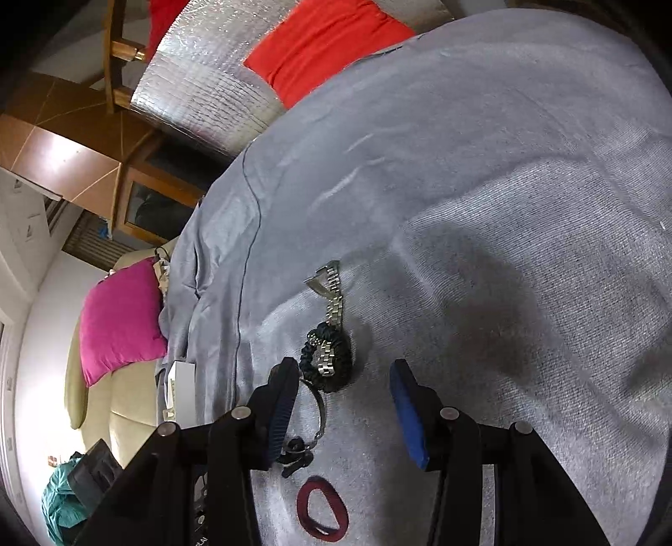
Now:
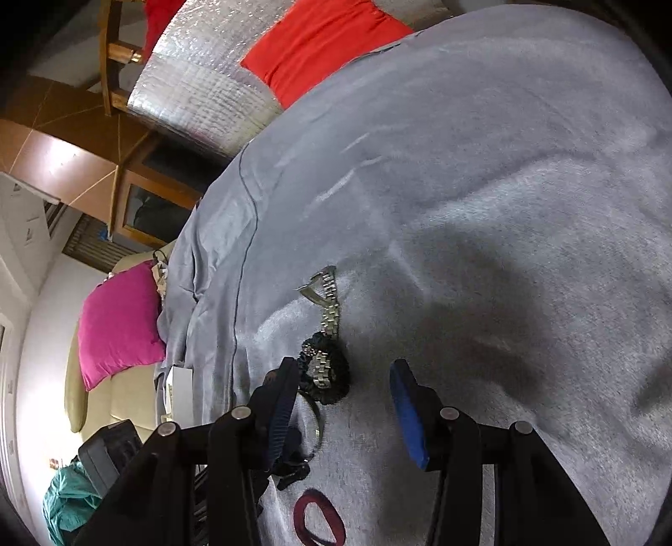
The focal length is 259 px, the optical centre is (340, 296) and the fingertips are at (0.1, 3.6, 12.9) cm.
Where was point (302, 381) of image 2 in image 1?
[306, 370]
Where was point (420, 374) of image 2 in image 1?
[421, 364]
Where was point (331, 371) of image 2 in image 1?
[335, 360]
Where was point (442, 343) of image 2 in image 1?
[441, 331]
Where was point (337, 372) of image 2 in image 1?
[340, 361]
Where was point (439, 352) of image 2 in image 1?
[438, 340]
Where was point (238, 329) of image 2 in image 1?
[242, 323]
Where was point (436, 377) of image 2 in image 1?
[436, 365]
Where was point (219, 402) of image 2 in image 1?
[222, 395]
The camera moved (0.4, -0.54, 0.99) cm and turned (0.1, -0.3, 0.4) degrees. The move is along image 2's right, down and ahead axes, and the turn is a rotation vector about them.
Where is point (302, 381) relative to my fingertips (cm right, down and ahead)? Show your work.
Match in image 1: (306, 370)
Lens distortion: too large to triangulate
Depth by eye ≈ 18.7 cm
Right of the camera ≈ -2.8 cm
Down from the camera ≈ 6.4 cm
From the fingertips = (right, down, depth) − fingertips = (-2.8, 6.4, 18.7) − (0.1, 3.6, 12.9) = (-2.9, 2.8, 5.8) cm
Between the fingers? no
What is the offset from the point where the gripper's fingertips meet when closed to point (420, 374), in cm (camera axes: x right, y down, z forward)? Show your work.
Match in image 1: (421, 364)
Lens distortion: too large to triangulate
Depth by eye ≈ 13.0 cm
Right of the camera ≈ 4.3 cm
Down from the camera ≈ 4.2 cm
From the fingertips = (right, down, depth) − fingertips = (4.3, 4.2, 13.0) − (0.1, 3.6, 12.9) = (4.2, 0.6, 0.1) cm
Between the fingers? maybe
